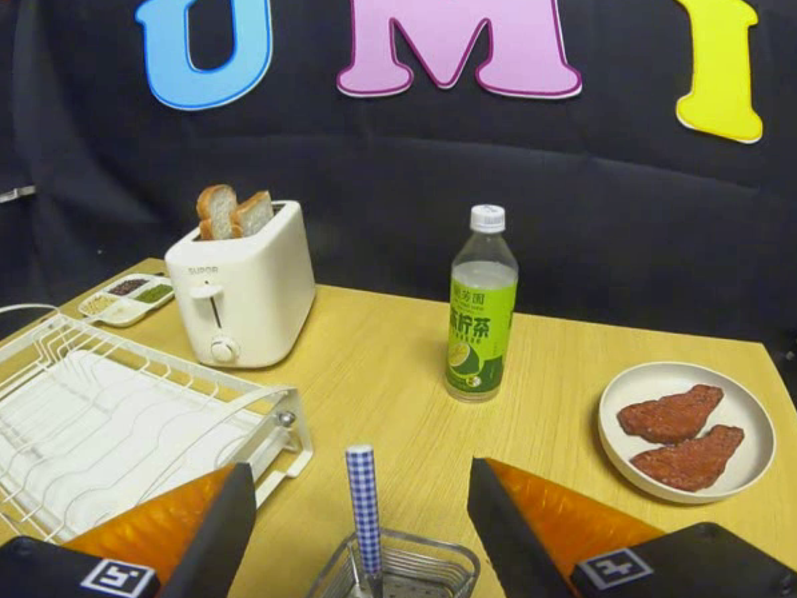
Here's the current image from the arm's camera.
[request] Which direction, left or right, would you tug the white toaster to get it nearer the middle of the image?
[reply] right
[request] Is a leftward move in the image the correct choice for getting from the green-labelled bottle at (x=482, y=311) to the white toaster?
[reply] yes
